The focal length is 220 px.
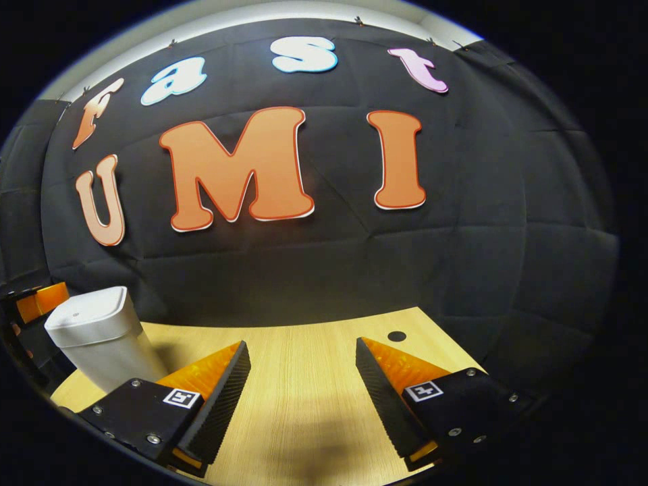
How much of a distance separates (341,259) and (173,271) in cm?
45.0

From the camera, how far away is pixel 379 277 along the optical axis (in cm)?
60.2

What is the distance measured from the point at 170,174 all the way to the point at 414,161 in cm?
60.4

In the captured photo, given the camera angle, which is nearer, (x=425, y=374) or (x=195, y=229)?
(x=425, y=374)

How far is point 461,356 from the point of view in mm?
409

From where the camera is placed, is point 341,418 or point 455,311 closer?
point 341,418

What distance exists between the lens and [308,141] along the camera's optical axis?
17.98 inches

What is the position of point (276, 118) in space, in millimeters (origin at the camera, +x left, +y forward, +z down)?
(91, 422, -321)

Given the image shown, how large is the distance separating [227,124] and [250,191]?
0.637ft

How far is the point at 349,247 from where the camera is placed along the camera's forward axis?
0.556 m

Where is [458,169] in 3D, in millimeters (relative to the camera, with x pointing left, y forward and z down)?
(-406, 541, -254)

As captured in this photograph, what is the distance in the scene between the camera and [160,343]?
0.467 metres

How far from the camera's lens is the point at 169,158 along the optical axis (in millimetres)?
403

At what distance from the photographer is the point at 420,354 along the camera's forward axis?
452 millimetres

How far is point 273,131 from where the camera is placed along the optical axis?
430 mm

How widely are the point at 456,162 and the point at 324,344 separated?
69.2 cm

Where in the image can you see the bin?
[97, 344]
